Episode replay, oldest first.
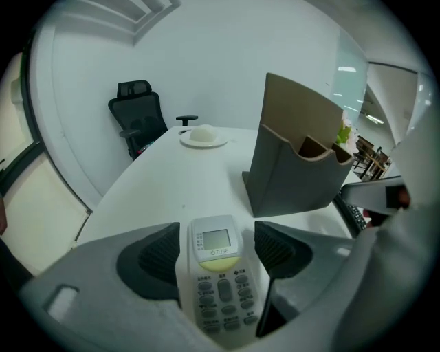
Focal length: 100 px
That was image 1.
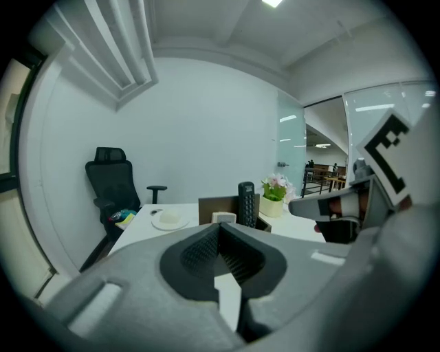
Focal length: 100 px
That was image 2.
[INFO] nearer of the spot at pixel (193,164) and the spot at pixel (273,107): the spot at pixel (193,164)
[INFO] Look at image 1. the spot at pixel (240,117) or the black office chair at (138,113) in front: the black office chair at (138,113)
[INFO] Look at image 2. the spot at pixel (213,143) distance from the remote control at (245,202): 116.1 cm
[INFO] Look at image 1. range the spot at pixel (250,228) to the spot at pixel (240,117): 117.5 cm
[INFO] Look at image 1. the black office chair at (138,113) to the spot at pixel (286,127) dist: 117.0 cm
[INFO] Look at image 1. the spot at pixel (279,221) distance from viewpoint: 12.6 cm
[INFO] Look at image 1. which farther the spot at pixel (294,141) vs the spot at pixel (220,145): the spot at pixel (220,145)
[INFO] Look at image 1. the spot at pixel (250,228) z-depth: 11.8 cm
